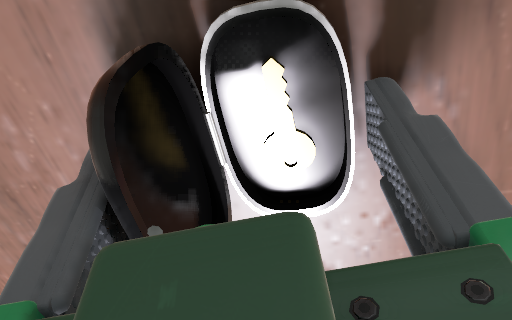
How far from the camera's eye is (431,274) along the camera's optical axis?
0.225ft

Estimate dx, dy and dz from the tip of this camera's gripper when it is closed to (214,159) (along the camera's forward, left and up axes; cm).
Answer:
(0.4, 1.3, -0.9)

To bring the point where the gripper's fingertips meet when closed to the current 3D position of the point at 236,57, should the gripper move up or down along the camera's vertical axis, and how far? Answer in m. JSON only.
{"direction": "up", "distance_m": 0.028}

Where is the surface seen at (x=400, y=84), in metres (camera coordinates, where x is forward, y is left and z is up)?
(0.156, -0.055, 0.029)

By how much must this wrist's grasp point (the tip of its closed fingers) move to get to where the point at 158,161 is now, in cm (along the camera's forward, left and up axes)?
(-1.9, 3.0, -0.9)

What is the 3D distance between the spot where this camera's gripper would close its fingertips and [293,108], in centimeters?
2.1

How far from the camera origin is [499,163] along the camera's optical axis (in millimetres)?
175

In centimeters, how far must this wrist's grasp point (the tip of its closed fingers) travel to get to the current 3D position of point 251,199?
3.2

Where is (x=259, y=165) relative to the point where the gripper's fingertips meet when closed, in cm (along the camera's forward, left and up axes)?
(1.9, -0.5, -1.1)

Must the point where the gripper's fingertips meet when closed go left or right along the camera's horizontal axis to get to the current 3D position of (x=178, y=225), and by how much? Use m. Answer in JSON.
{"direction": "left", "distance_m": 0.025}

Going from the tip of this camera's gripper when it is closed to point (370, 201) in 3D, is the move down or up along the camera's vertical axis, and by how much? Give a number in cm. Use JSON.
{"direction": "down", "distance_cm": 2.8}

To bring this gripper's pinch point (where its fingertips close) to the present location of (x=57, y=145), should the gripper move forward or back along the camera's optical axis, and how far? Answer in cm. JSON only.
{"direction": "forward", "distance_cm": 2.8}

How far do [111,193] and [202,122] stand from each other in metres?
0.049

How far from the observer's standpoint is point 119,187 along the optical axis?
11.0 cm

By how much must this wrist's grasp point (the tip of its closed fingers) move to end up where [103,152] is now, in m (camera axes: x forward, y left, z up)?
(-0.051, 0.036, -0.007)

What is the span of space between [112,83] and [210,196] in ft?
0.259

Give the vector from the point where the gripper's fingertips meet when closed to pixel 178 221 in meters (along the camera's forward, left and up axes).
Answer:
(-0.006, 0.025, -0.032)

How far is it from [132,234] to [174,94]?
52 mm

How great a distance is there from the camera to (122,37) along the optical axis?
5.99 inches

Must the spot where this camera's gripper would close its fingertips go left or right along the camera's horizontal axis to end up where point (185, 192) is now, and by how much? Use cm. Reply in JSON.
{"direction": "left", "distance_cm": 2.3}
